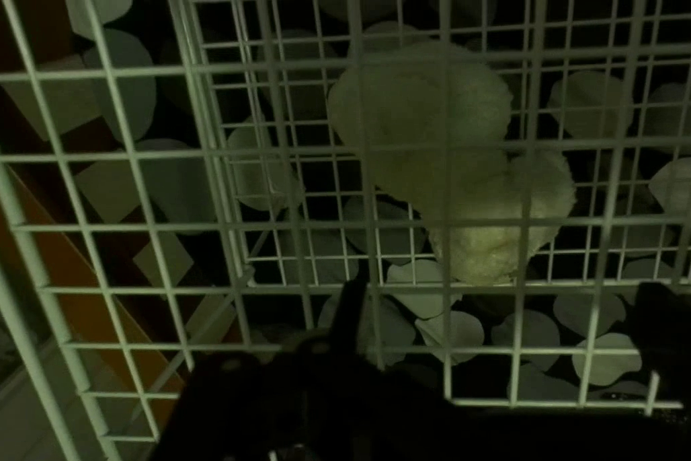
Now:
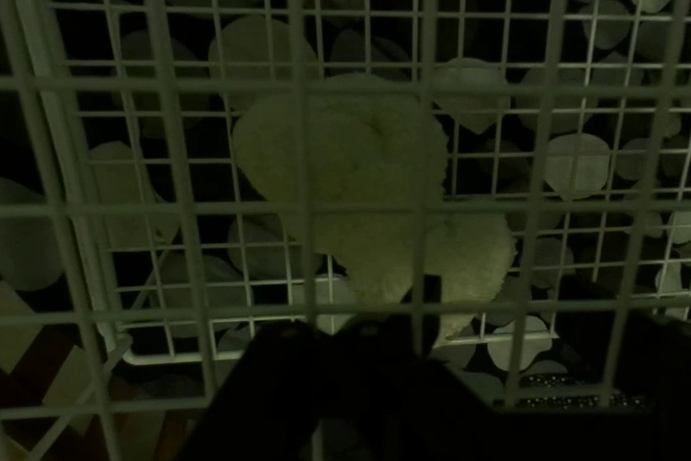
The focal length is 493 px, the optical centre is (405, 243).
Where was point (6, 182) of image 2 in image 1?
[179, 145]
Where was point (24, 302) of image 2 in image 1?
[180, 243]
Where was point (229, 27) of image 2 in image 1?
[370, 28]
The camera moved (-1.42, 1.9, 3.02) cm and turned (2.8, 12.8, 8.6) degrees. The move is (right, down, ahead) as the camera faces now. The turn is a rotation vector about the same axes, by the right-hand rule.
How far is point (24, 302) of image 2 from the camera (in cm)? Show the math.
Match in image 1: (180, 243)
Lens distortion: small
With the camera's turn undone = (180, 243) rotated by (-2.8, -12.8, -8.6) degrees = (33, 317)
Disparity in y = 317 - 302 = 15 px
Pixels from centre = 317 - 243 = 74 px
Depth = (focal length · move down - pixels from centre · move ahead) / disparity = (493 · 1.9 - 74 · 3.02) / 15 = (936.7 - 223.48) / 15 = 713.22 / 15 = 47.5 cm
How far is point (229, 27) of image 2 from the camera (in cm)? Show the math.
Match in image 1: (370, 28)
Lens distortion: small
With the camera's turn undone = (370, 28) rotated by (-2.8, -12.8, -8.6) degrees = (226, 63)
Disparity in y = 63 - 27 = 36 px
Pixels from centre = 63 - 243 = -180 px
Depth = (focal length · move down - pixels from centre · move ahead) / disparity = (493 · 1.9 - (-180) · 3.02) / 36 = (936.7 - (-543.6)) / 36 = 1480.3 / 36 = 41.1 cm
